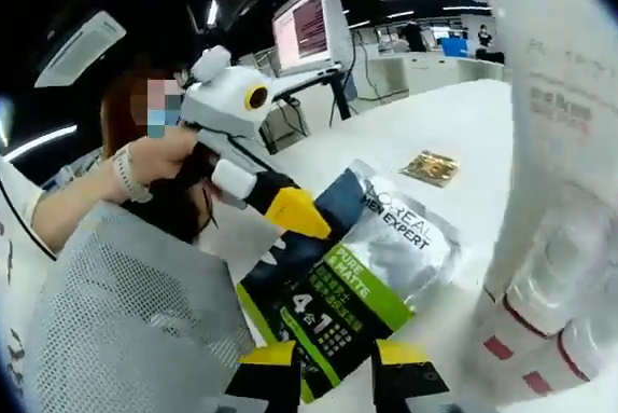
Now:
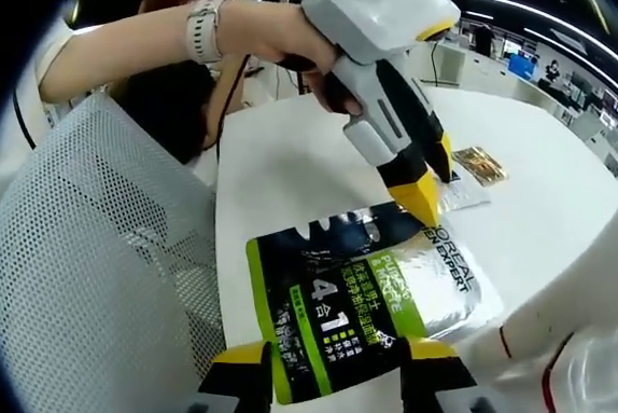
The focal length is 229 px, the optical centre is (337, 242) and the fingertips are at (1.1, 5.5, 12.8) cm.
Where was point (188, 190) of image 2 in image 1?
[201, 266]
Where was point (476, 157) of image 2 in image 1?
[427, 162]
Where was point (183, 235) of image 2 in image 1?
[207, 306]
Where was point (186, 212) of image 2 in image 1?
[206, 287]
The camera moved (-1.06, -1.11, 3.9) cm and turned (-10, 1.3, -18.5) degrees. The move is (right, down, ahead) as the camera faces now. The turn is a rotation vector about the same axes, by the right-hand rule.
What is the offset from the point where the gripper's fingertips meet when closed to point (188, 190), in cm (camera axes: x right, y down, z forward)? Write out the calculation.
In image 1: (201, 266)
Lens distortion: too large to triangulate
Depth ≈ 18.3 cm
Right of the camera ≈ -14.3 cm
Down from the camera ≈ -5.0 cm
From the fingertips = (right, down, depth) − fingertips = (-14.3, -5.0, 18.3) − (1.1, 5.5, 12.8) = (-15.4, -10.5, 5.5) cm
Between the fingers? no
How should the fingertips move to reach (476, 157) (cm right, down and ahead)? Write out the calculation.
In image 1: (427, 162)
Lens distortion: too large to triangulate
Depth ≈ 23.5 cm
Right of the camera ≈ 17.6 cm
Down from the camera ≈ -10.7 cm
From the fingertips = (right, down, depth) − fingertips = (17.6, -10.7, 23.5) − (1.1, 5.5, 12.8) = (16.5, -16.2, 10.7) cm
Between the fingers? no
